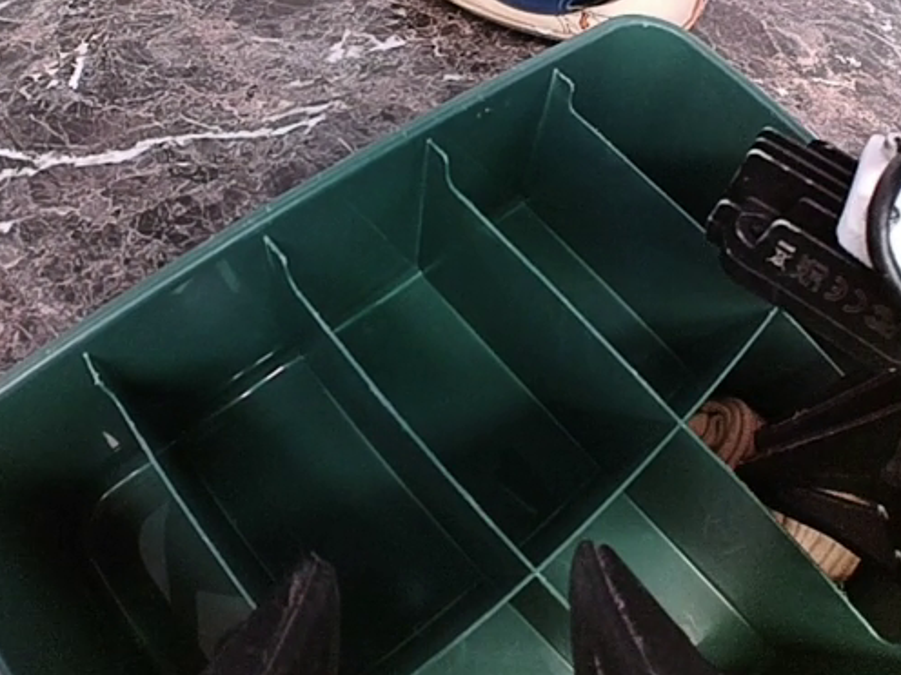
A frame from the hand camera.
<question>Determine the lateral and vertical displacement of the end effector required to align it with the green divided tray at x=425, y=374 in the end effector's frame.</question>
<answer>left 0.8 cm; down 5.4 cm</answer>
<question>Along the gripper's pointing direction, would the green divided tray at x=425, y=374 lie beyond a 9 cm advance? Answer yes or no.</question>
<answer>yes</answer>
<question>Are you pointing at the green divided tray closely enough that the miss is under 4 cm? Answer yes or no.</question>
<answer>no</answer>
